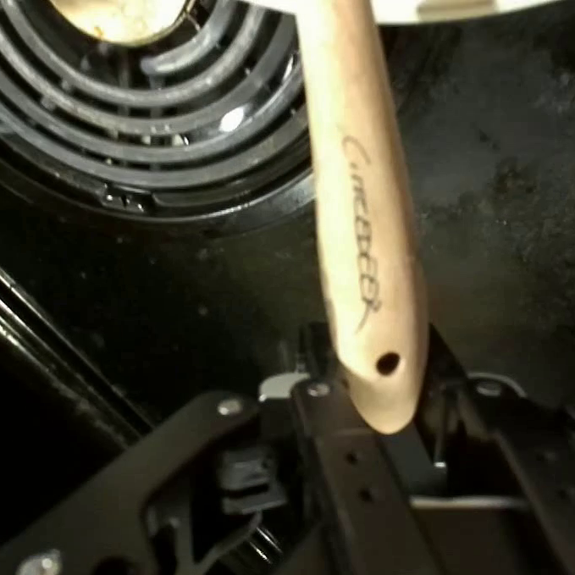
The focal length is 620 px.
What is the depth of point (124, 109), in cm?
25.6
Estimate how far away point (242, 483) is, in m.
0.118
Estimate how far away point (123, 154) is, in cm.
26.2
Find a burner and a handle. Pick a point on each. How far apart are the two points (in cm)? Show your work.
Burner: pixel (145, 115), depth ≈ 25.6 cm
Handle: pixel (371, 269), depth ≈ 13.8 cm
Offset in the image plane ≈ 10.1 cm
Depth offset = 25.6 − 13.8 = 11.8 cm
Total distance = √(offset in the image plane² + depth offset²) = √(10.1² + 11.8²) = 15.5 cm
